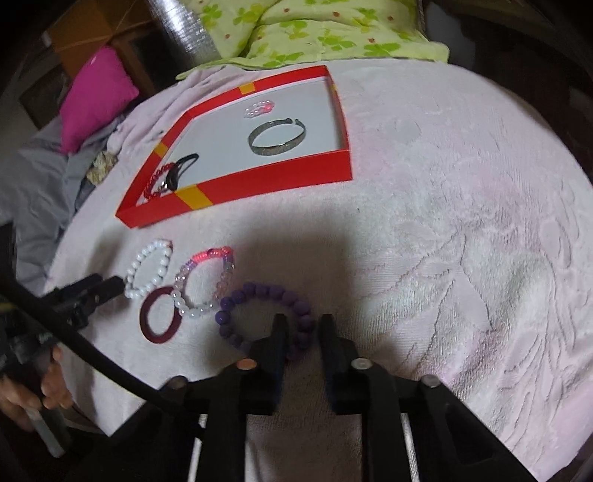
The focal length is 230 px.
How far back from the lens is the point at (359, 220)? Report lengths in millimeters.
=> 153 millimeters
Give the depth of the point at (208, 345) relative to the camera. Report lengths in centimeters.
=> 13.2 centimeters
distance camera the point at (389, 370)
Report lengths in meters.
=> 0.099 meters
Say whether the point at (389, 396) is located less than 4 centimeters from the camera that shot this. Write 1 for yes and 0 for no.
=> 0
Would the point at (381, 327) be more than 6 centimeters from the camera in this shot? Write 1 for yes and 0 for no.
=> 1
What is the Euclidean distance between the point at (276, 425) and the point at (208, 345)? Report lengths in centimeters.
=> 6.7 centimeters
